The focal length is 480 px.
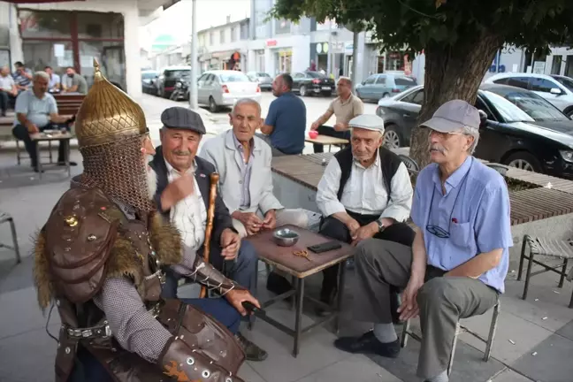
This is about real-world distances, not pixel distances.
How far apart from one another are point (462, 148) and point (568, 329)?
5.59 feet

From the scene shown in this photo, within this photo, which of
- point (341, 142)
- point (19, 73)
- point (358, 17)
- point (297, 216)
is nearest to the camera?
point (297, 216)

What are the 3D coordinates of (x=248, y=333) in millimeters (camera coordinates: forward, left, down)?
(3184, 248, 944)

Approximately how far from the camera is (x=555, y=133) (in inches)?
267

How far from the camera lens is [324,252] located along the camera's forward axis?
2902mm

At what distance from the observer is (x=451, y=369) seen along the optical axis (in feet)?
9.34

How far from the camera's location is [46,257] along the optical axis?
1.55 meters

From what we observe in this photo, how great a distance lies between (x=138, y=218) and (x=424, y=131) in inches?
158

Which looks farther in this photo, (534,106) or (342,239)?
(534,106)

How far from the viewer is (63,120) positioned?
748 centimetres

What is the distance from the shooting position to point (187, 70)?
21.5 meters

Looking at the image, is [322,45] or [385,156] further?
[322,45]

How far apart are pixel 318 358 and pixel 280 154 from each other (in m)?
3.82

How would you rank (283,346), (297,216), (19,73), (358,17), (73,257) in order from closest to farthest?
1. (73,257)
2. (283,346)
3. (297,216)
4. (358,17)
5. (19,73)

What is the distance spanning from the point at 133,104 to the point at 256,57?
4347 centimetres

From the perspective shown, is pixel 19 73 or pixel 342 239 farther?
pixel 19 73

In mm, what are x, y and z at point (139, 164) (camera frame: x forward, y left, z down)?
(1741, 532, -97)

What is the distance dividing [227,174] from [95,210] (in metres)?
1.99

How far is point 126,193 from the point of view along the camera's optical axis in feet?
5.65

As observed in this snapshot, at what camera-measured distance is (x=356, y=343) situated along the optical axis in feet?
9.95

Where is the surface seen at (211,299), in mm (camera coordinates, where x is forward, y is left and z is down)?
(2148, 333, 483)

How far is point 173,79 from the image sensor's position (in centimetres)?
2130

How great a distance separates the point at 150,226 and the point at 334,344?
68.6 inches
